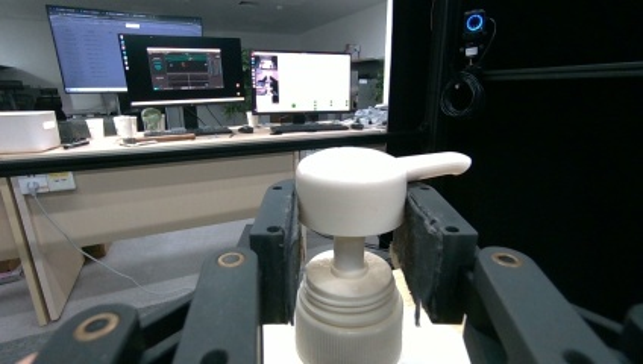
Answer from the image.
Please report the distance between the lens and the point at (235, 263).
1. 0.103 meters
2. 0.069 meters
2.
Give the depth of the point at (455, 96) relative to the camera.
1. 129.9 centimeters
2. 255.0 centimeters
1.
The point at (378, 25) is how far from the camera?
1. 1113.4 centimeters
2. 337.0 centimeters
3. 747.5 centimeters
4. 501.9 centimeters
4.
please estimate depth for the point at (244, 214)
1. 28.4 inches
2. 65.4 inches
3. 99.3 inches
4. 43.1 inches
2.
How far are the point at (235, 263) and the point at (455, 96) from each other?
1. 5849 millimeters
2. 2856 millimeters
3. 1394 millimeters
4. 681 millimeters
3.
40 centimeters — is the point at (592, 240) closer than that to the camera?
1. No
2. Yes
1.
